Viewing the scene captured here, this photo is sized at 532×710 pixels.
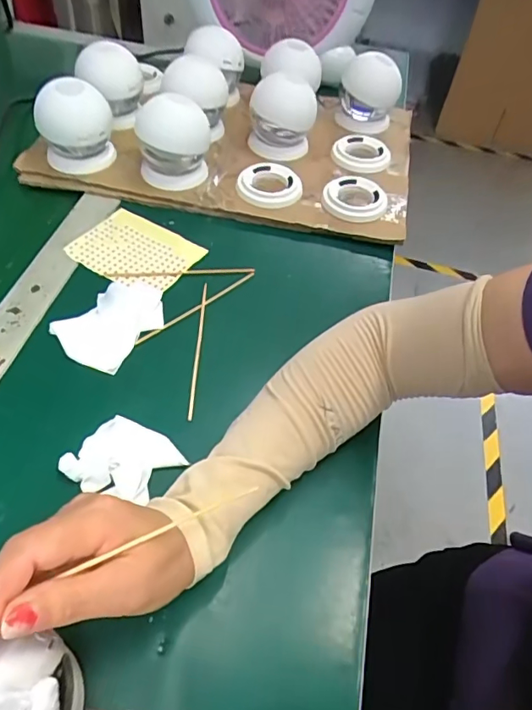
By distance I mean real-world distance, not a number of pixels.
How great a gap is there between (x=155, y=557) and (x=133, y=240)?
1.171 ft

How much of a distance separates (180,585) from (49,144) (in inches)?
19.33

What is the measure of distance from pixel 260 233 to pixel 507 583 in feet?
1.321

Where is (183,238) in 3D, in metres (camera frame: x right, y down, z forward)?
(-0.085, -0.120, 0.522)

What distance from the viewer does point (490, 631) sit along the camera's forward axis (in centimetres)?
39.7

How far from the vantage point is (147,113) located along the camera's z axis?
0.527 m

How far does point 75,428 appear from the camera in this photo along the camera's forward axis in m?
0.374

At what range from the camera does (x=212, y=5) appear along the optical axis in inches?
27.28

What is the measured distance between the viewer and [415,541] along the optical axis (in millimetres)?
1176

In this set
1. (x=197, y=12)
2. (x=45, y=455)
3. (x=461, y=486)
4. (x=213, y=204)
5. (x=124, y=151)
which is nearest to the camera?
(x=45, y=455)

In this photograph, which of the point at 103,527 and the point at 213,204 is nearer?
the point at 103,527

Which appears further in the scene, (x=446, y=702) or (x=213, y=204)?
(x=213, y=204)

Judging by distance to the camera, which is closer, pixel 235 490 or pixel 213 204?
pixel 235 490

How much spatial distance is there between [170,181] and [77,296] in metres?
0.181

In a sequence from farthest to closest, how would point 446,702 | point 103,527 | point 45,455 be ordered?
point 446,702 → point 45,455 → point 103,527

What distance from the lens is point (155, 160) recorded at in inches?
21.26

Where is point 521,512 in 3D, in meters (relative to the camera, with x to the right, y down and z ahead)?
(0.612, 0.376, 1.213)

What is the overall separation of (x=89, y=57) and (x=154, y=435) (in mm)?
479

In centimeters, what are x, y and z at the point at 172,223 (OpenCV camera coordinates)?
(-10.0, -14.1, 54.2)

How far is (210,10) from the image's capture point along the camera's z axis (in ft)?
2.309

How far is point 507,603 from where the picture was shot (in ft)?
1.326

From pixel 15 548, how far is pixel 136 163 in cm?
47.5

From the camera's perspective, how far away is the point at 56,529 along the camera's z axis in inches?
8.72
